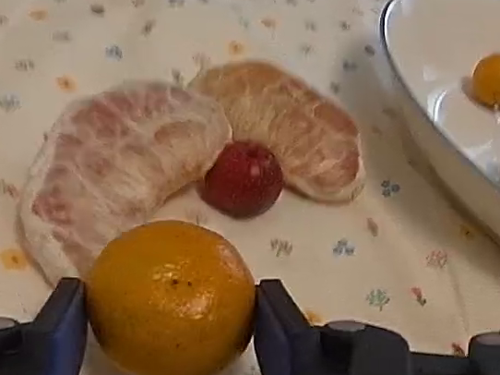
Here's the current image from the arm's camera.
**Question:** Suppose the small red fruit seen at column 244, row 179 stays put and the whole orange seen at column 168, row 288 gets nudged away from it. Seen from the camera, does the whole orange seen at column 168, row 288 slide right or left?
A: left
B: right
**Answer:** A: left

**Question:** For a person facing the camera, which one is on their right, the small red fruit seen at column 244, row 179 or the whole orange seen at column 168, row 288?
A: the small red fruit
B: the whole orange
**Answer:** B: the whole orange

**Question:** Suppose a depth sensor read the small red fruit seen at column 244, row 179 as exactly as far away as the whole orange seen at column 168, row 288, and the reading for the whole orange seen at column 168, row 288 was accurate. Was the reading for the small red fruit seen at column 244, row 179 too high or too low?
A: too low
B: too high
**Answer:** A: too low

